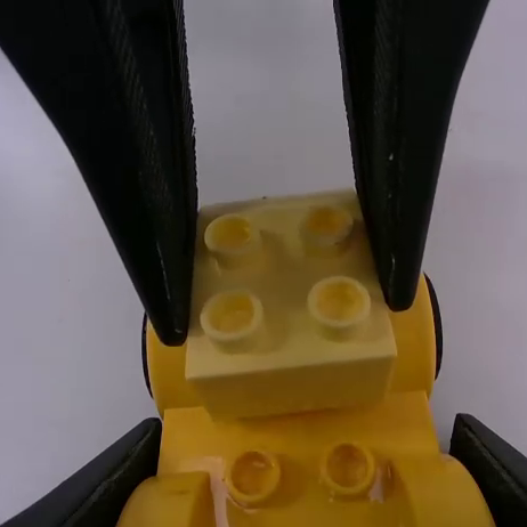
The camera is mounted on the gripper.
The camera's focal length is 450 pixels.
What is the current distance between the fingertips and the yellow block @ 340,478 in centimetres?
1.8cm
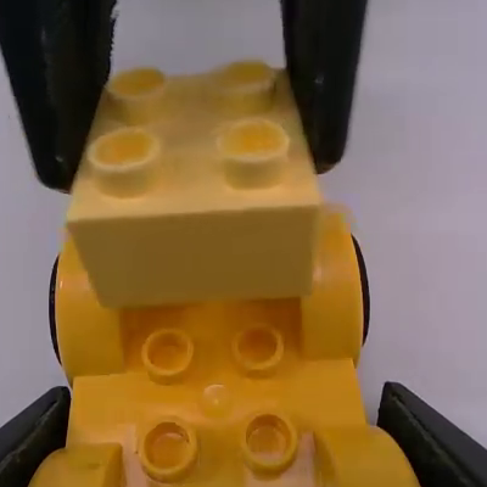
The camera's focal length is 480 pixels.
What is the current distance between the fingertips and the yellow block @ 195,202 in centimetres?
5.3cm
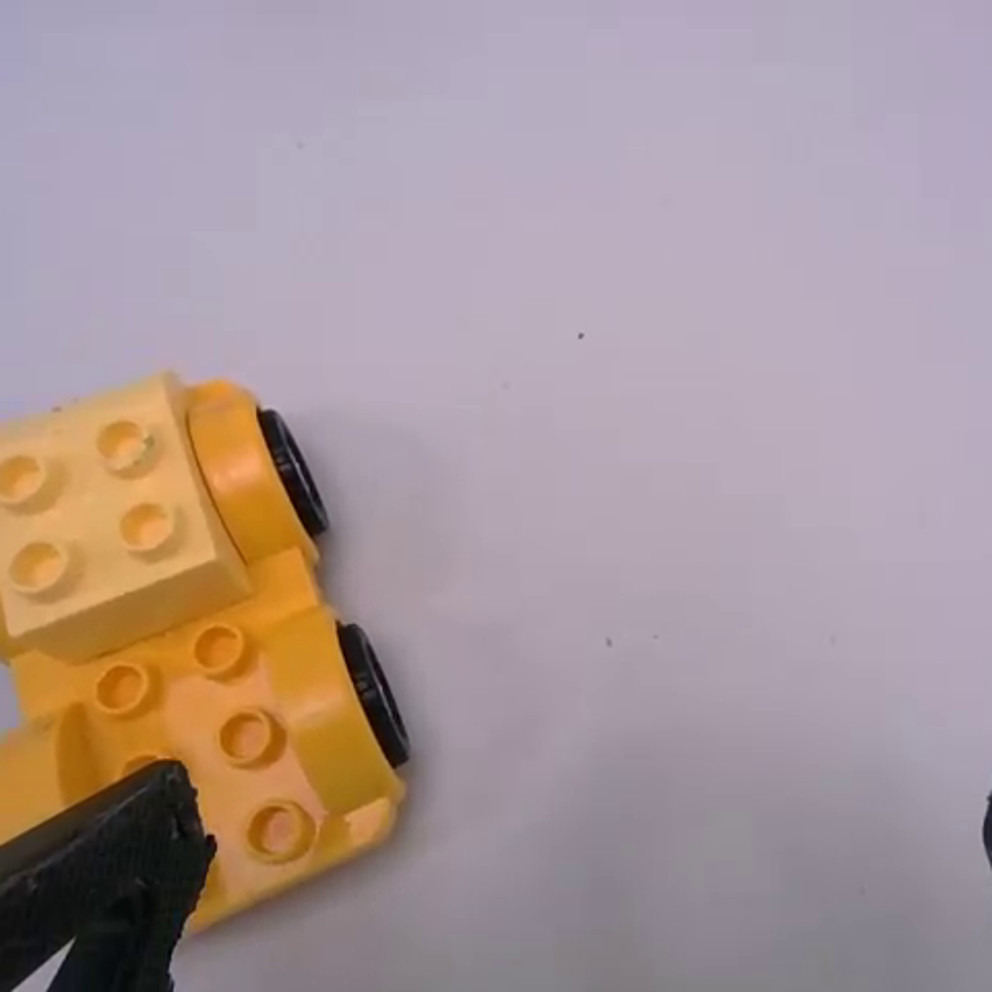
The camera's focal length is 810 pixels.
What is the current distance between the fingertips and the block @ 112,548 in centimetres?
8.7cm
